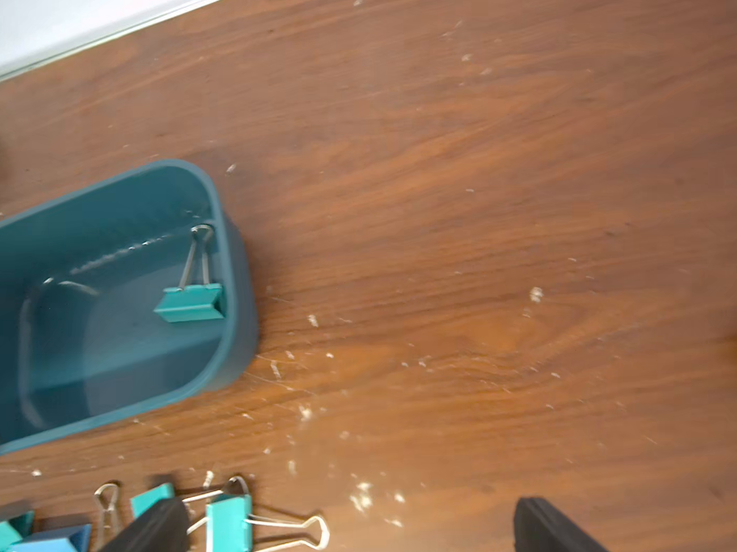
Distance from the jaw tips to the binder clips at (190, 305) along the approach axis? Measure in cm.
20.0 cm

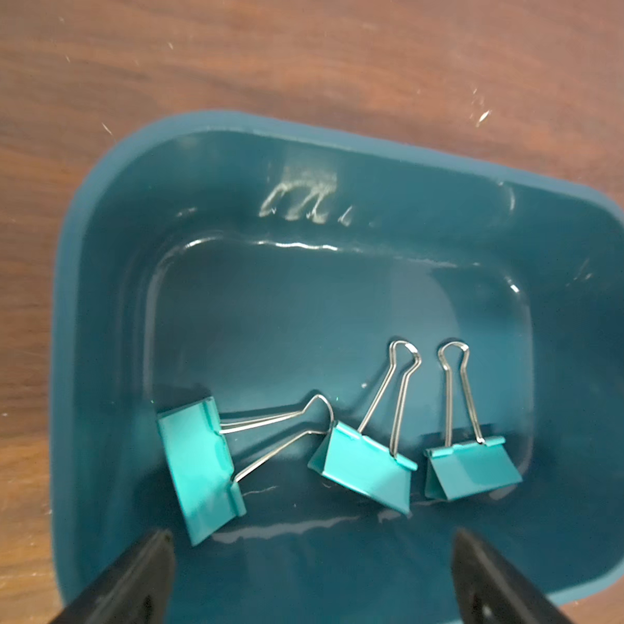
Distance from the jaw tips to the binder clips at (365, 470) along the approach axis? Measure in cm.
6.5 cm

